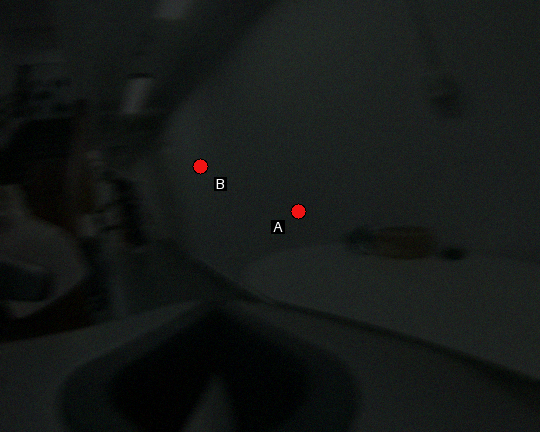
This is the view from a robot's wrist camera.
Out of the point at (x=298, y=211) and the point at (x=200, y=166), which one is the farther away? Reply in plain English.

The farther one is the point at (x=200, y=166).

